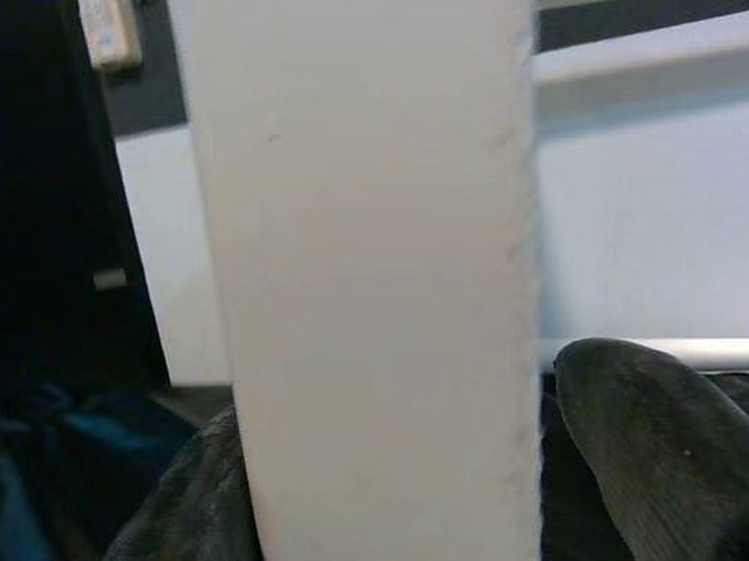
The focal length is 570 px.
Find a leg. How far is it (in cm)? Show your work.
Pixel: (373, 348)
Endpoints: (226, 336), (535, 332)
Size in pixels = √((535 − 226)² + (336 − 332)²) = 309 px
Actual size ≈ 3.4 cm
Distance from the camera = focal length × actual size / size in pixels = 570 × 3.4 / 309 = 6.3 cm
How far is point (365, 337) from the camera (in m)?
0.062
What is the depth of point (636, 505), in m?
0.070
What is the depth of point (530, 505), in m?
0.065
